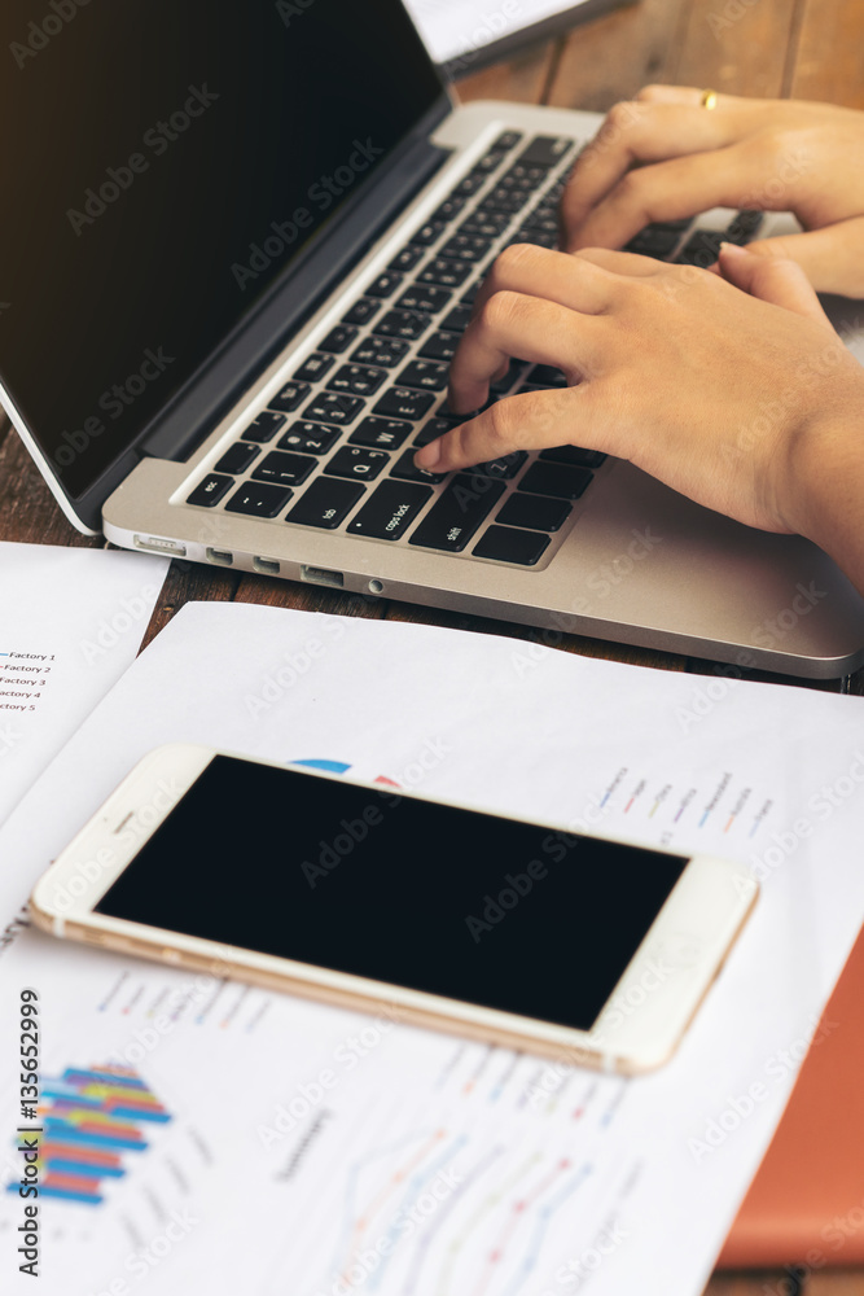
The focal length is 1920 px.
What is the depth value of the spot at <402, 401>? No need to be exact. About 603 mm
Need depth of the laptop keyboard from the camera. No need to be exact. About 612 mm
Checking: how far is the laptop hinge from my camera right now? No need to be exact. About 647 mm
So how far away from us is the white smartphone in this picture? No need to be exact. About 450 mm
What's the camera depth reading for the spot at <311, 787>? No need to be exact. About 481 mm
